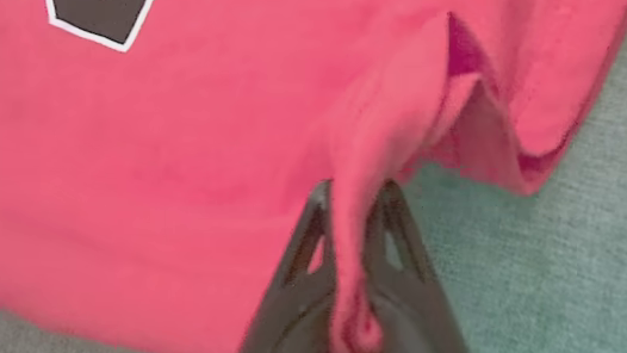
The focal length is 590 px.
Query: Who's farther from the camera here, pixel (x=93, y=110) or pixel (x=368, y=45)?
Result: pixel (x=93, y=110)
Query: Ranking pixel (x=229, y=19) and pixel (x=609, y=78) by distance from the camera, which comes out farther?
Result: pixel (x=229, y=19)
Query: please estimate depth for pixel (x=228, y=51)
Result: roughly 6.7in
Query: what depth is pixel (x=57, y=204) at
Result: roughly 7.2in
